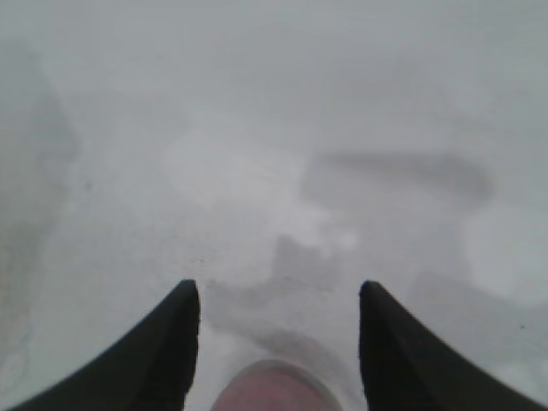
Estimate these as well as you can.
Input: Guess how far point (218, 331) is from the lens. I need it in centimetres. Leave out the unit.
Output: 22.8
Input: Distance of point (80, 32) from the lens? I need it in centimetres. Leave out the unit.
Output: 26.0
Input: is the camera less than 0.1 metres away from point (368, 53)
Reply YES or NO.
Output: NO
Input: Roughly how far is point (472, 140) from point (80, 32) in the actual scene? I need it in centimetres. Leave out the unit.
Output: 21.7
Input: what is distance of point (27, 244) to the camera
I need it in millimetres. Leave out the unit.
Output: 258
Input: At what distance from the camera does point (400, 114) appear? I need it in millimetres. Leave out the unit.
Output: 213
